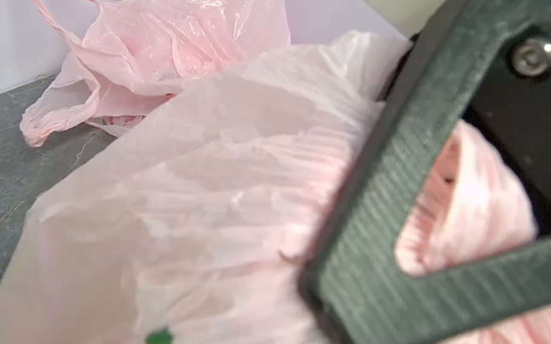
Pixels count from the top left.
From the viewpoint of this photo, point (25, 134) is 362 millimetres away.
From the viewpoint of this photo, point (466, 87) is 65 millimetres away.
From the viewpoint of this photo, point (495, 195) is 67 millimetres away.
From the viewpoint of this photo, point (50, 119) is 369 millimetres away.
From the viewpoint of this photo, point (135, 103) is 482 millimetres away.
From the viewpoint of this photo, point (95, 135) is 485 millimetres away.
